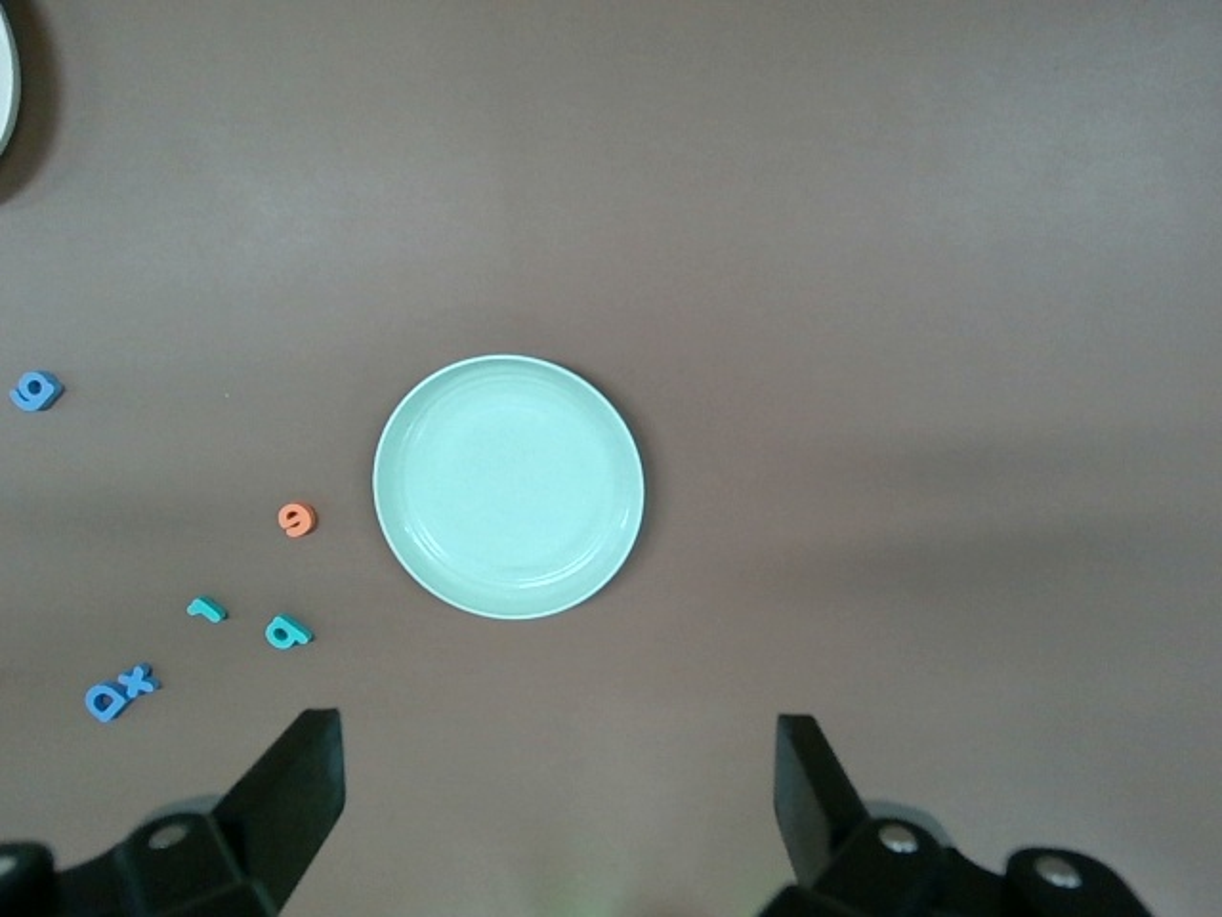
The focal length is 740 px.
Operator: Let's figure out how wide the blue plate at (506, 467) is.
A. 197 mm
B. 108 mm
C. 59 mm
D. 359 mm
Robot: A
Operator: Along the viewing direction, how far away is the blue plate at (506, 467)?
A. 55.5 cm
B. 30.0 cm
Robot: A
